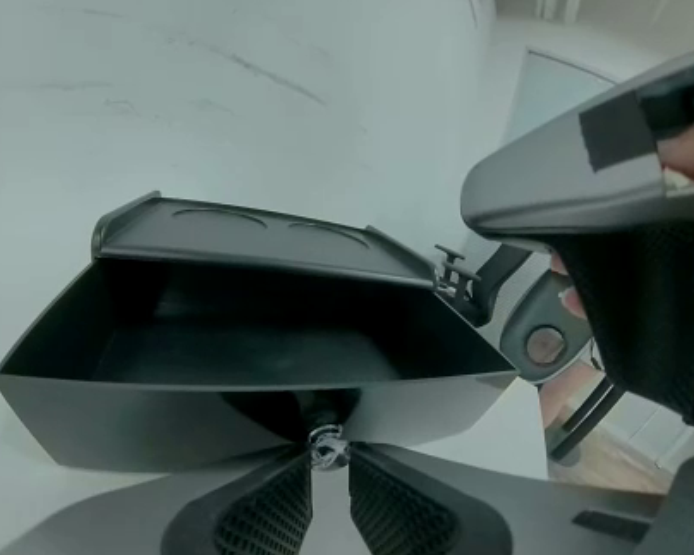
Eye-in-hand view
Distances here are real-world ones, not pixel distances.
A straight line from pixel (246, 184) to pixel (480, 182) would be 20.8 inches long.
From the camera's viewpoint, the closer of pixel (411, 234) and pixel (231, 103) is pixel (231, 103).
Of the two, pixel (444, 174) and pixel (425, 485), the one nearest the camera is pixel (425, 485).
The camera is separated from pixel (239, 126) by 17.6 inches.
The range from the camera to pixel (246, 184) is 20.5 inches.
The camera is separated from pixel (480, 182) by 3.5 inches.
